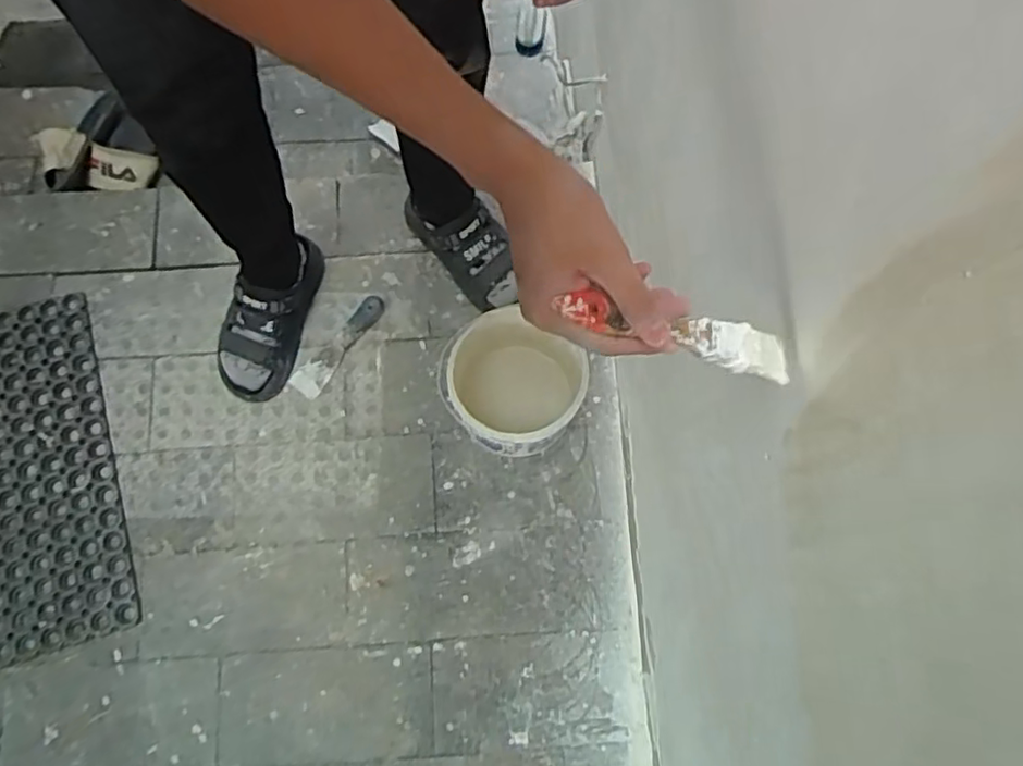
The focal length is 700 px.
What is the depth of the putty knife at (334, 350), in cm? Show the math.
Opposite edges: (378, 295), (300, 392)
Actual size across the line of sight ≈ 20.3 cm
Size in the image = √((378 − 300)² + (392 − 295)²) = 124 px
Distance = focal length × actual size / size in the image = 700 × 20.3 / 124 = 114.6 cm
